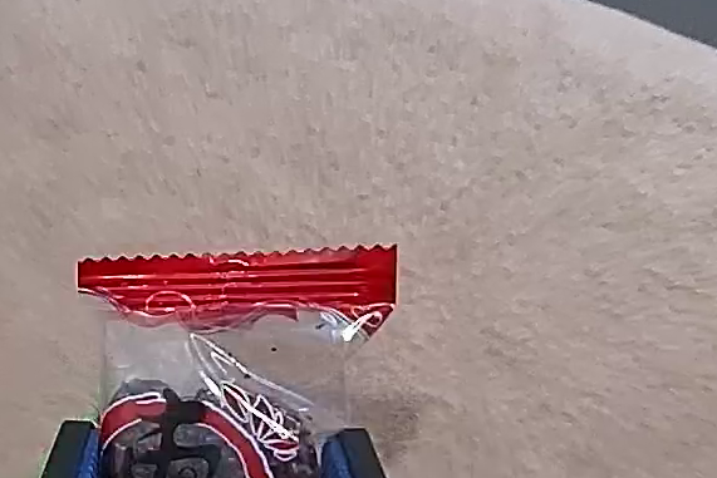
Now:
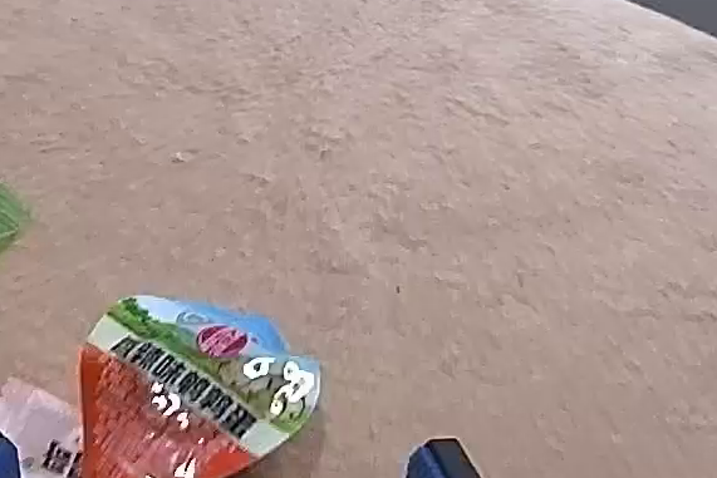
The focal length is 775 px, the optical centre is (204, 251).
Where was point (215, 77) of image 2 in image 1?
hidden
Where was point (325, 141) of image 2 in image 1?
[510, 341]
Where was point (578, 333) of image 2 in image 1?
out of view
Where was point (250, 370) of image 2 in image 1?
out of view
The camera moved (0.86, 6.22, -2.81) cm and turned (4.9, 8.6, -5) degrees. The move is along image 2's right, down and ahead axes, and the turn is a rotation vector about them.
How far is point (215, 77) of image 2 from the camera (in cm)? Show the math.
Match in image 1: hidden, so can't triangulate
Depth by eye ≈ 19.9 cm
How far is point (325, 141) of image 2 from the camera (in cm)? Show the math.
Match in image 1: (510, 341)
Lens distortion: too large to triangulate
Depth by eye ≈ 18.3 cm
